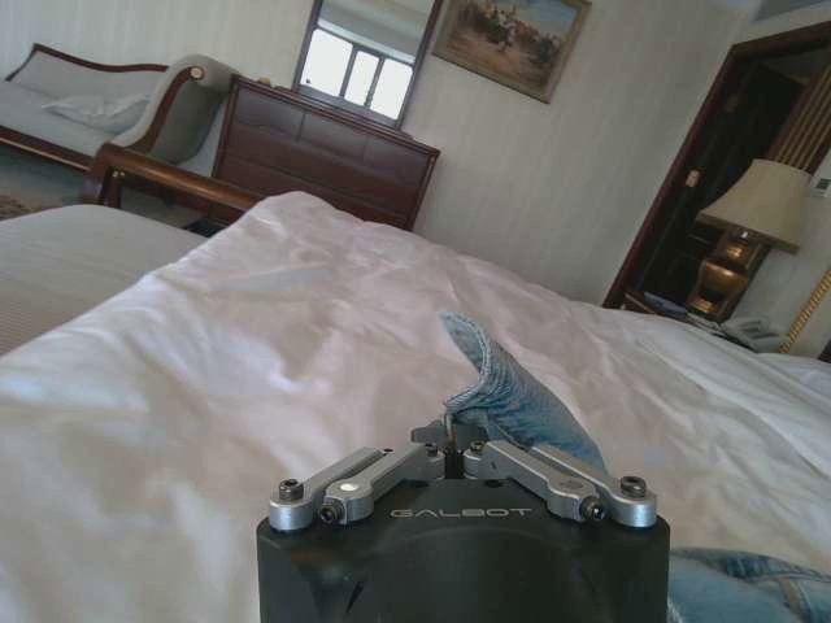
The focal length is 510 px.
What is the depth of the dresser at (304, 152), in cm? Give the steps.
Physical size ≈ 114.1 cm
Edges: (223, 124), (424, 194)
Size in pixels = sqrt((424 - 223)^2 + (194 - 124)^2) = 213 px
Distance = focal length * physical size / size in pixels = 510 * 114.1 / 213 = 273.2 cm
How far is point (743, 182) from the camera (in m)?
2.228
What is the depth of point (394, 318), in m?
0.774
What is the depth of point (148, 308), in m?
0.506
